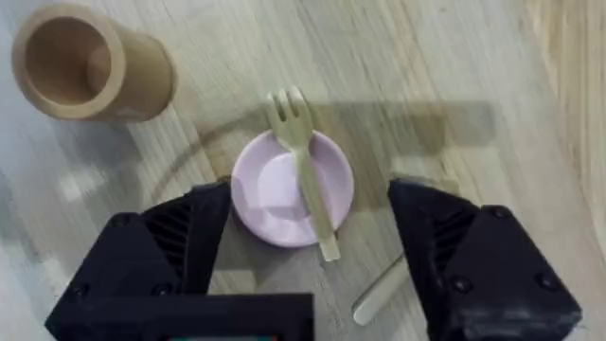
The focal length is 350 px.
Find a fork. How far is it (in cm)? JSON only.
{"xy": [289, 115], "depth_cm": 21.2}
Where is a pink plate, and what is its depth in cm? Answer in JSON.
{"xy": [266, 194], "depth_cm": 23.0}
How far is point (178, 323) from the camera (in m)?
0.111
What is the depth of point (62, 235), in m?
0.242
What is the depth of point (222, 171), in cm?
23.5
